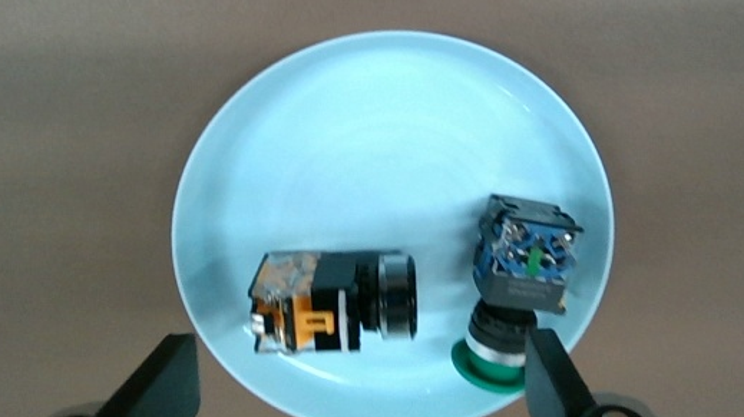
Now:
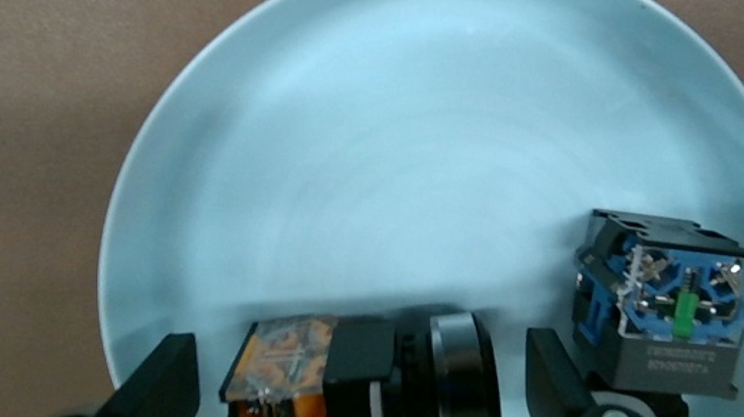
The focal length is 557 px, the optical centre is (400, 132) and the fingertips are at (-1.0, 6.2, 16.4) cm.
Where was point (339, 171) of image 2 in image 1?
[326, 159]
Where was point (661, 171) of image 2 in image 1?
[537, 171]
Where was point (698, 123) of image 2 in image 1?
[560, 143]
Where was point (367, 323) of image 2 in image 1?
[339, 258]
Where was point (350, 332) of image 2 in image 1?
[328, 263]
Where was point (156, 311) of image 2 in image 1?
[206, 242]
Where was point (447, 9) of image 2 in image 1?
[404, 61]
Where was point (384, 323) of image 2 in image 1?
[350, 259]
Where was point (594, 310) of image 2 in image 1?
[483, 257]
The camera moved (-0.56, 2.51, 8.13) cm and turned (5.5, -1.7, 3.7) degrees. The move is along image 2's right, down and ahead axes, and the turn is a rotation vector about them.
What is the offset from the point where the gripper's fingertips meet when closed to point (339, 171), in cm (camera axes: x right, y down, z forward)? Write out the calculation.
In image 1: (326, 159)
Lens distortion: small
Corrected for the turn = (326, 159) rotated by (-5.5, 1.7, -3.7) degrees = (346, 217)
Shift in y = 217 − 171 = 46 px
Pixels from centre = 217 − 132 = 85 px
Depth = (focal length × move down − pixels from centre × move ahead) / shift = (557 × 2.51 − 85 × 8.13) / 46 = (1398.07 − 691.05) / 46 = 707.02 / 46 = 15.4 cm
Right of the camera = (x − centre x) × depth / focal length = (339 − 400) × 15.4 / 557 = -1.7 cm
Down from the camera = (y − centre y) × depth / focal length = (171 − 132) × 15.4 / 557 = 1.1 cm
From the fingertips = (right, down, depth) − fingertips = (-1.7, 1.1, 15.4) − (-1.0, 6.2, 16.4) = (-0.7, -5.1, -1.0) cm
Between the fingers? no
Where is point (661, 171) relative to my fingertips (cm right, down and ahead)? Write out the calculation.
In image 1: (537, 171)
Lens distortion: small
Corrected for the turn = (537, 171) rotated by (-5.5, 1.7, -3.7) degrees = (560, 216)
Shift in x = 560 − 661 = -101 px
Pixels from centre = 560 − 400 = 160 px
Depth = (focal length × move right − pixels from centre × move ahead) / shift = (557 × (-0.56) − 160 × 8.13) / (-101) = (-311.92 − 1300.8) / (-101) = -1612.72 / (-101) = 16.0 cm
Right of the camera = (x − centre x) × depth / focal length = (661 − 400) × 16.0 / 557 = 7.5 cm
Down from the camera = (y − centre y) × depth / focal length = (171 − 132) × 16.0 / 557 = 1.1 cm
From the fingertips = (right, down, depth) − fingertips = (7.5, 1.1, 16.0) − (-1.0, 6.2, 16.4) = (8.5, -5.1, -0.4) cm
Between the fingers? no
